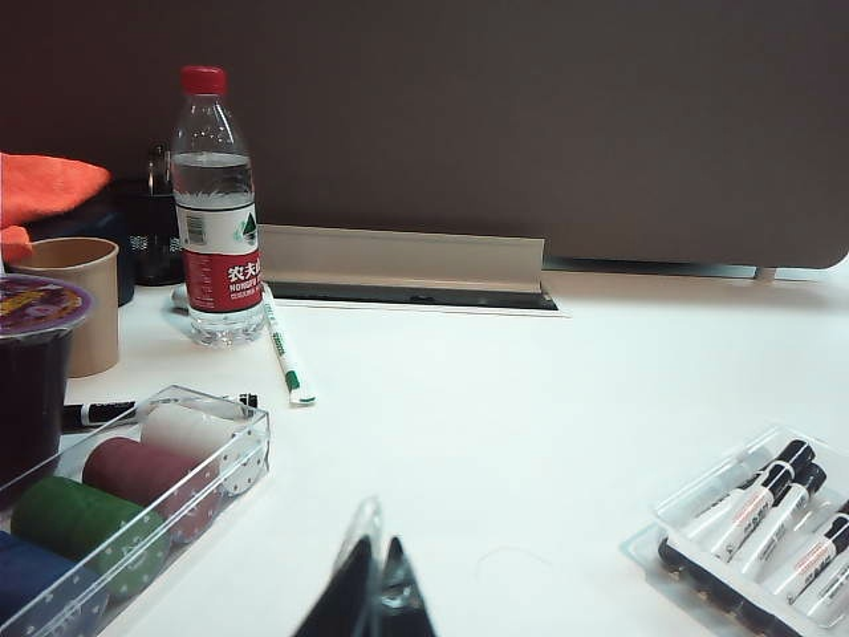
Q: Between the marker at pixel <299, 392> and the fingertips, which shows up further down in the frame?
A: The fingertips are further down in the frame.
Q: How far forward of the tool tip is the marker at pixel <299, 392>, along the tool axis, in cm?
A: About 30.8 centimeters along the axis.
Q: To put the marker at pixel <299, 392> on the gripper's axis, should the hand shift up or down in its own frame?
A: The gripper should go down.
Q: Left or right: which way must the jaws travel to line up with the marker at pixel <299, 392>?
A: Left.
